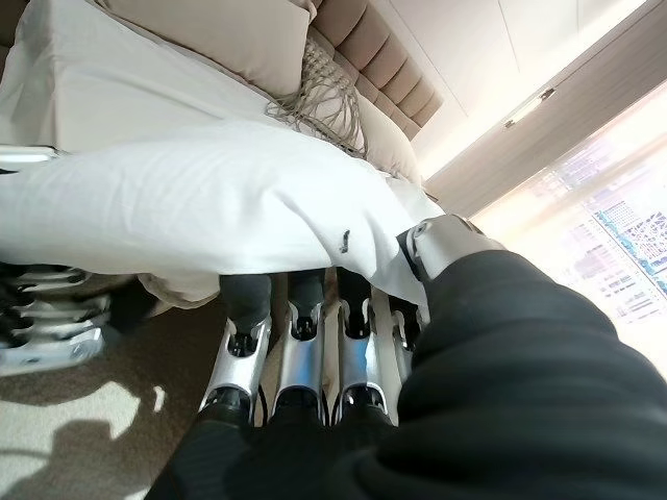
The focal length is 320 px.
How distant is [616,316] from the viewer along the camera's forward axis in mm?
2130

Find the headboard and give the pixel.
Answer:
[381,63]

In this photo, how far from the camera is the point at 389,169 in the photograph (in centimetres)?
146.5
